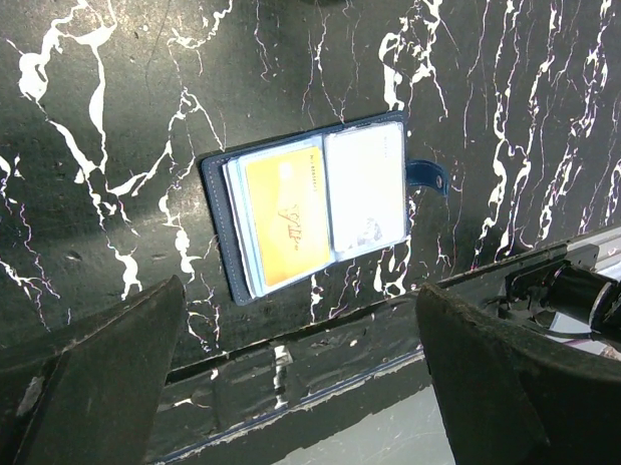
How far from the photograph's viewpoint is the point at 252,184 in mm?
239

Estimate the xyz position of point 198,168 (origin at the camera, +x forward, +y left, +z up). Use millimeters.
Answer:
(232, 67, 38)

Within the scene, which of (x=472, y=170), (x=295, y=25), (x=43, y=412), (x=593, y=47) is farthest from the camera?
(x=593, y=47)

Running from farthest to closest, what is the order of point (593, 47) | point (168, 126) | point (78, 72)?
point (593, 47) > point (168, 126) > point (78, 72)

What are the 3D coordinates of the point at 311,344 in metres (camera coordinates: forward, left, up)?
(0.327, -0.001, -0.093)

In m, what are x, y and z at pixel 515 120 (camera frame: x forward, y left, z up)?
(0.378, -0.195, 0.107)

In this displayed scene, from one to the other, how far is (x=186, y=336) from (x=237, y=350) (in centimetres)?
4.6

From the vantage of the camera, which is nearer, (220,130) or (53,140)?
(53,140)

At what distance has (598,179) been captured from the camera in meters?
0.504

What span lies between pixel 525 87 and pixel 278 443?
0.394m

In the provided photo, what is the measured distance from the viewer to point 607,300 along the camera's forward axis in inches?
17.53

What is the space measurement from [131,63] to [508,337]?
0.676 ft

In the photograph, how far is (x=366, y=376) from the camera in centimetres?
36.9

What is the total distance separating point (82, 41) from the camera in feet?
0.607

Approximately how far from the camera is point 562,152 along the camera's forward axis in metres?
0.440

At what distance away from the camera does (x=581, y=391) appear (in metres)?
0.061

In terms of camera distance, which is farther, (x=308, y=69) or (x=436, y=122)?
(x=436, y=122)

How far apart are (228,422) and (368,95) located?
269mm

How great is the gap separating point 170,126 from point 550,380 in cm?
20.8

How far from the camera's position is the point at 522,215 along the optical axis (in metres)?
0.434

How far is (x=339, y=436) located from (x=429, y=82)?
0.329m

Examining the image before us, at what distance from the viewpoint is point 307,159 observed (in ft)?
0.841
